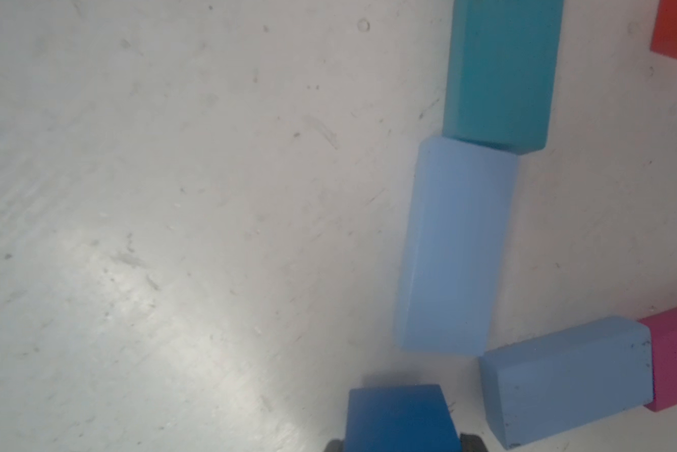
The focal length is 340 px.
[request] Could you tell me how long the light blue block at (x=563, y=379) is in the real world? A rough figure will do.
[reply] around 6 centimeters
